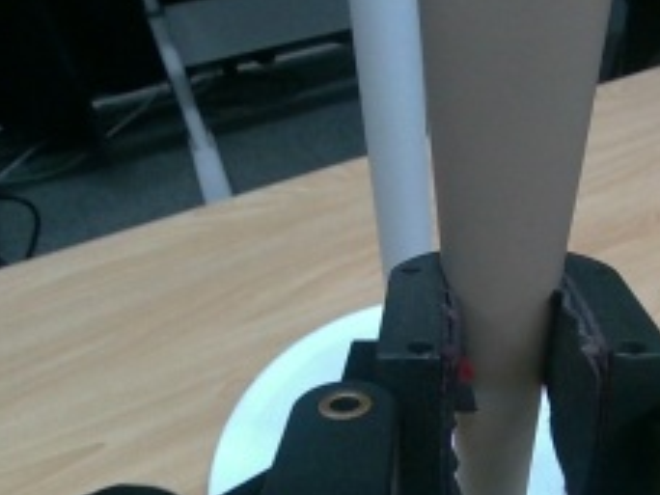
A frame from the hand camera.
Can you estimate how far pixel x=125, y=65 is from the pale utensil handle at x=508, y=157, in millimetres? About 2120 millimetres, straight-line.
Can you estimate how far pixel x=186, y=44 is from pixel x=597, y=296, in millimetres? About 1627 millimetres, straight-line.
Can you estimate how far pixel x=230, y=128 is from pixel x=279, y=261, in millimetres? About 1500 millimetres, straight-line.
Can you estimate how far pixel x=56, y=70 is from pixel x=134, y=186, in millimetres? About 310 millimetres, straight-line.
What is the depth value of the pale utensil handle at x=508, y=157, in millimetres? Approximately 73 millimetres.
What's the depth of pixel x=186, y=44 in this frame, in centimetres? About 159.4 centimetres.
